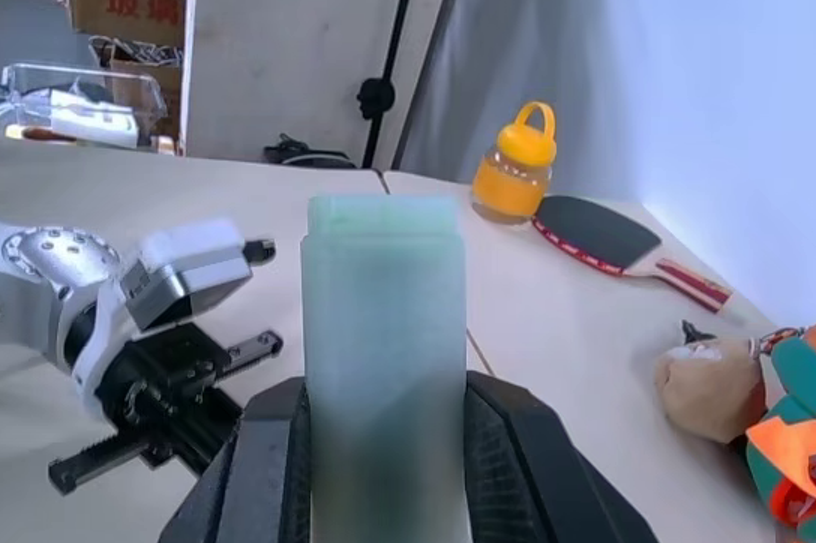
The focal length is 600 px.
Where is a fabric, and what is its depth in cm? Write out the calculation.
Pixel: (710, 383)
Endpoints: (701, 342), (721, 442)
Span in the image = √((721 − 701)² + (442 − 342)²) = 102 px
Real span ≈ 7.7 cm
Distance = focal length × real span / span in the image = 600 × 7.7 / 102 = 45.3 cm
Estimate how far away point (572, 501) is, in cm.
6.5
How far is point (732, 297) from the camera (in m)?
0.66
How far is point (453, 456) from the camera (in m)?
0.09
